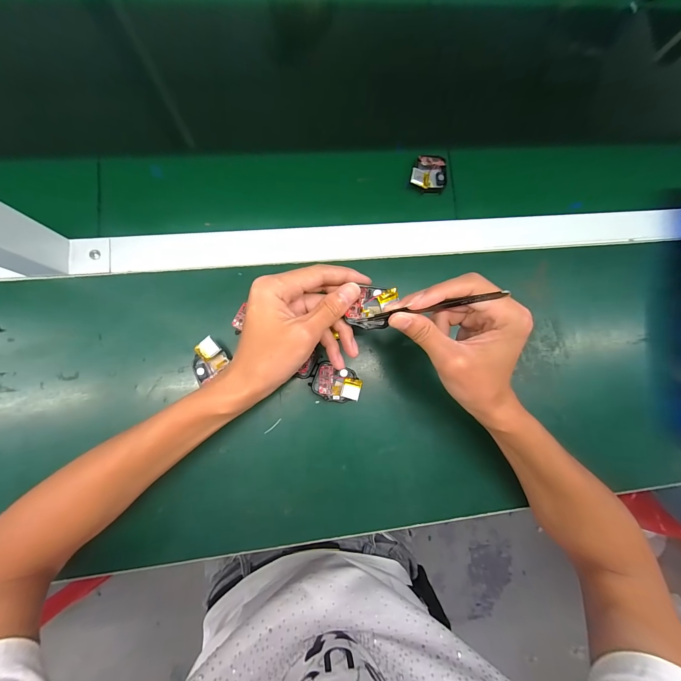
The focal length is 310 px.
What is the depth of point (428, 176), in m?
0.358
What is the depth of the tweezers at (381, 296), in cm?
23.9
